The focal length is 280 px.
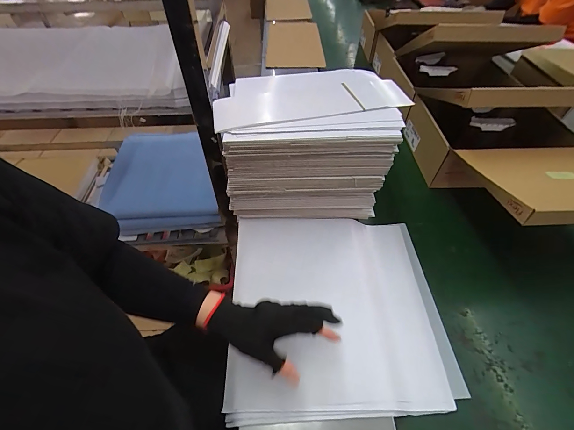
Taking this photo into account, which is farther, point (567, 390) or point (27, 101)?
point (27, 101)

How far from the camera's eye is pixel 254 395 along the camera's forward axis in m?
0.424

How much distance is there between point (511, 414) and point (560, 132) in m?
0.635

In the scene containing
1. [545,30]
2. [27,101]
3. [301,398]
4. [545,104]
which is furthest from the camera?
[545,30]

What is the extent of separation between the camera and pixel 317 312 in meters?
0.420

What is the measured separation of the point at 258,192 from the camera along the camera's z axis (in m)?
0.557

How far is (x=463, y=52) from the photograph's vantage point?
0.878 meters

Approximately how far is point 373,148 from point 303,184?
0.468 feet

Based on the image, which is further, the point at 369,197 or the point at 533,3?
the point at 533,3

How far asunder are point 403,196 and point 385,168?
0.276 metres

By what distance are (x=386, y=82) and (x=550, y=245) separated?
0.501 m

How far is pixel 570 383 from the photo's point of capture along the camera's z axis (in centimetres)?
46.8

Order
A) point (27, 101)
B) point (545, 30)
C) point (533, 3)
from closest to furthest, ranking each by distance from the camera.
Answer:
point (27, 101) → point (545, 30) → point (533, 3)

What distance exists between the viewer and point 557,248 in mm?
611

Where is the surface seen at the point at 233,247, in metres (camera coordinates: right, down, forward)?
(-0.168, 0.102, 0.869)

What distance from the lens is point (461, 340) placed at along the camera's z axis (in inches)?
20.19

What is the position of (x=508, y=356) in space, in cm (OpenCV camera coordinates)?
(39.0, 24.9, 49.2)

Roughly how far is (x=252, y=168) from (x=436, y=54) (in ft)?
2.503

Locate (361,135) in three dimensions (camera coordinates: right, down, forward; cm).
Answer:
(12.4, -13.2, 46.6)

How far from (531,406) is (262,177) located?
1.911 feet

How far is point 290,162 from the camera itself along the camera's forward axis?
1.637 feet

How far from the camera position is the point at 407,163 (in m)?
0.814

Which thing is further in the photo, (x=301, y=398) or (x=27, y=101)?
(x=27, y=101)
